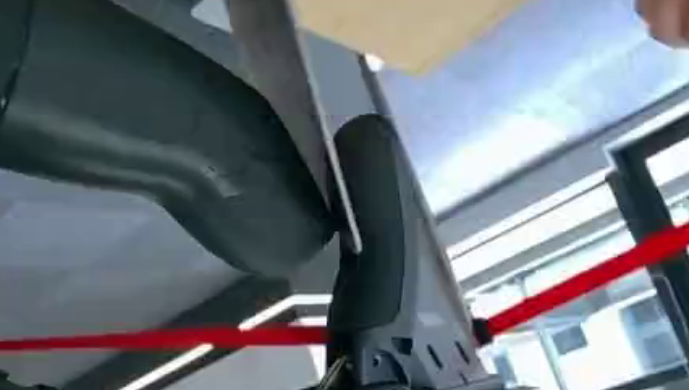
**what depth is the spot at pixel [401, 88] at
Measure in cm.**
approx. 241.1 cm

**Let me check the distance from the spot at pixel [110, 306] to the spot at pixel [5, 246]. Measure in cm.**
approx. 93.0 cm

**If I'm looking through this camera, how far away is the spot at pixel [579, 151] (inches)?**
approx. 137.9 in

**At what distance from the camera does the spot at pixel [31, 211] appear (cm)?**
approx. 220.4 cm

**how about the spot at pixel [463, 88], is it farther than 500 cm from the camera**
no

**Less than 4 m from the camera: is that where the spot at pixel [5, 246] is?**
yes

